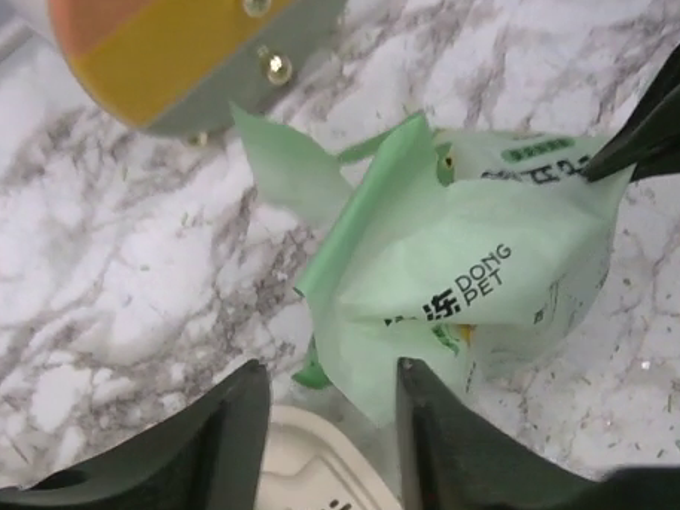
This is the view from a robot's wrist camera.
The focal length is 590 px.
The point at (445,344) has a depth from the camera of 26 cm.
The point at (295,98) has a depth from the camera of 51 cm.
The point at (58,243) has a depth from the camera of 50 cm.
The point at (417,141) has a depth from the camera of 24 cm.
